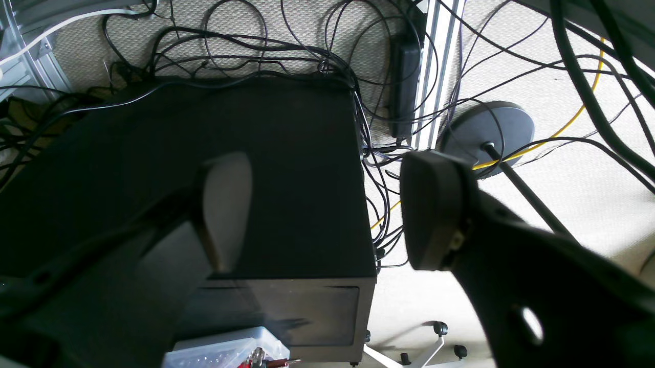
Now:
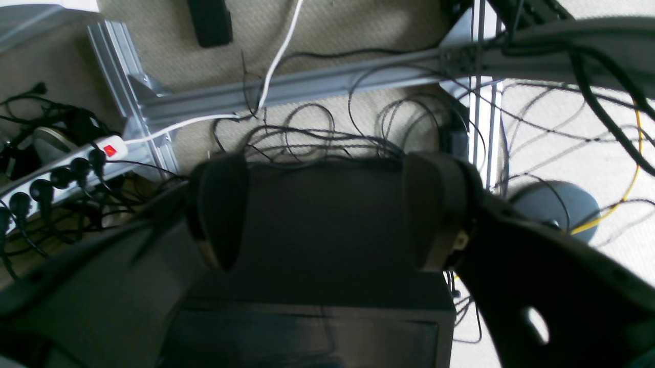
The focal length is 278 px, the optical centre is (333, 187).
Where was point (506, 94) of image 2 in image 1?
[470, 0]
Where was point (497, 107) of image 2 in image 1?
[458, 16]
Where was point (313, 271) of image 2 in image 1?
hidden
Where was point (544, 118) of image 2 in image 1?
[505, 31]
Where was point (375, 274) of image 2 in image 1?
[301, 236]
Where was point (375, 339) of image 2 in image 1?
[300, 301]
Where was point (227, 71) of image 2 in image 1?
out of view
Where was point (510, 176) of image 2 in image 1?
[460, 97]
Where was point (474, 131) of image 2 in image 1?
[429, 45]
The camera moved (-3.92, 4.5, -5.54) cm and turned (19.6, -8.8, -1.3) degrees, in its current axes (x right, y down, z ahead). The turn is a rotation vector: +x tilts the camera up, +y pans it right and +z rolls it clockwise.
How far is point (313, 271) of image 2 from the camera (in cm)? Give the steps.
Match in image 1: hidden, so can't triangulate
Depth ≈ 31.7 cm
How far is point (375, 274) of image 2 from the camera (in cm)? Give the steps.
Match in image 1: (301, 236)
Lens distortion: small
Without the rotation = (301, 236) rotated by (-19.6, 8.8, 1.3) degrees = (340, 344)
Shift in y = 344 - 274 = 70 px
Pixels from centre = 344 - 187 = 157 px
Depth = (focal length · move down - pixels from centre · move ahead) / shift = (278 · 4.5 - 157 · (-5.54)) / 70 = (1251 - (-869.78)) / 70 = 2120.78 / 70 = 30.3 cm
